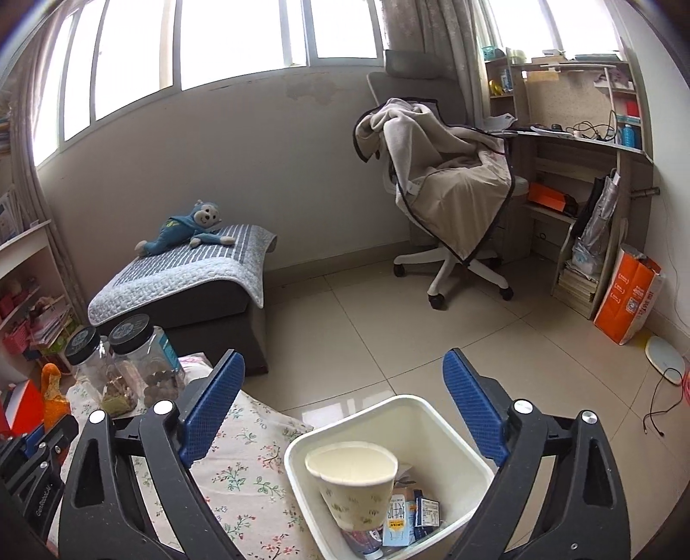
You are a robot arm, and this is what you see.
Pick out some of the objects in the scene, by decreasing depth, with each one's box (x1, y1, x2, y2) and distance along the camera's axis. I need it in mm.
gray office chair: [367, 50, 527, 309]; 954 mm
blue plush toy: [135, 200, 235, 257]; 839 mm
beige blanket: [354, 99, 514, 263]; 723 mm
black ottoman: [97, 280, 268, 375]; 637 mm
white plastic bin: [285, 395, 494, 560]; 318 mm
clear jar: [108, 314, 185, 408]; 318 mm

